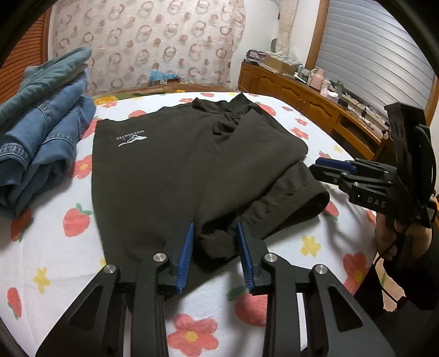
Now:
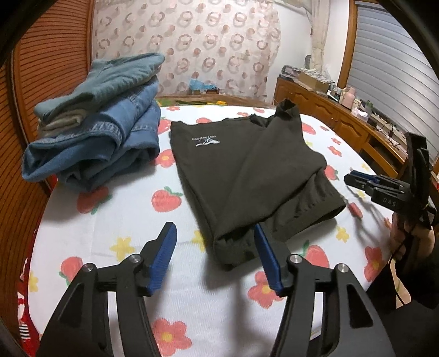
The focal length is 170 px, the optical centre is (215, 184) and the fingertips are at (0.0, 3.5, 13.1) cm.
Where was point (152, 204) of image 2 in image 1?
[63, 227]
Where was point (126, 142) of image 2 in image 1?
[35, 158]
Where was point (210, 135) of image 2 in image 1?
[137, 131]
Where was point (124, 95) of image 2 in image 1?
[36, 105]
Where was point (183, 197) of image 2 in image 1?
[92, 215]
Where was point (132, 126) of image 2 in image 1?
[44, 137]
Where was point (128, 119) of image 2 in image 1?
[34, 132]
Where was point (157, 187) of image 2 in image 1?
[70, 206]
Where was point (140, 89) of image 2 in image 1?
[58, 92]
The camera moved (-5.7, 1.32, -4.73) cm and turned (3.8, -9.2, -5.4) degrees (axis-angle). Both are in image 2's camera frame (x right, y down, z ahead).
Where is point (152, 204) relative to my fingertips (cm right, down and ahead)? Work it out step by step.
Match in image 1: (63, 227)
Lens distortion: too large to triangulate
Depth ~ 16.9 cm
Right of the camera ~ -6.6 cm
Down from the camera ~ 2.1 cm
Offset = (right, down, depth) - fingertips = (-6.6, 2.1, 16.9) - (0.0, 3.5, 13.1) = (-6.6, -1.4, 3.8) cm
If I closed now, would that point be between the fingertips? no
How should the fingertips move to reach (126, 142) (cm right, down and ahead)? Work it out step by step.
Match in image 1: (35, 158)
Lens distortion: too large to triangulate
Depth ~ 16.7 cm
Right of the camera ~ -9.9 cm
Down from the camera ~ -4.7 cm
Offset = (right, down, depth) - fingertips = (-9.9, -4.7, 16.7) - (0.0, 3.5, 13.1) = (-9.9, -8.2, 3.6) cm
If I closed now, would that point be between the fingertips? no
